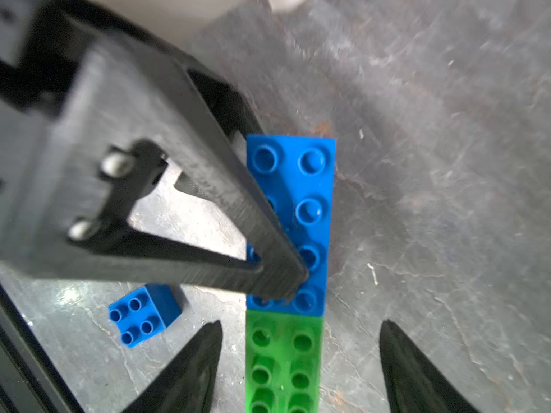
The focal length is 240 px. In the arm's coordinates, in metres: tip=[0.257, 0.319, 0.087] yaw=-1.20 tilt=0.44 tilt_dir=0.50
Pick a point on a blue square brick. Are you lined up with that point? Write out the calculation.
Blue square brick: at (143, 313)
Spot straight below the gripper: (302, 334)
Offset right in the picture ≈ -0.112 m
Offset up in the picture ≈ -0.026 m (as if seen from straight overhead; perspective puts the point's pixel above the landing spot)
Picture right, in the arm's axes = (cos(yaw), sin(yaw)) = (cos(-1.20), sin(-1.20)) = (0.362, -0.932)
Picture up, in the arm's axes = (-sin(yaw), cos(yaw)) = (0.932, 0.362)
Move = offset right × picture right + offset up × picture up = -0.112 × (0.362, -0.932) + (-0.026) × (0.932, 0.362) = (-0.065, 0.095) m
Target = tip + move = (0.257, 0.319) + (-0.065, 0.095) = (0.192, 0.414) m
Distance to move = √((-0.065)² + 0.095²) = 0.115 m
Lined up (within 0.02 m)? 0.115 ≥ 0.02, so no
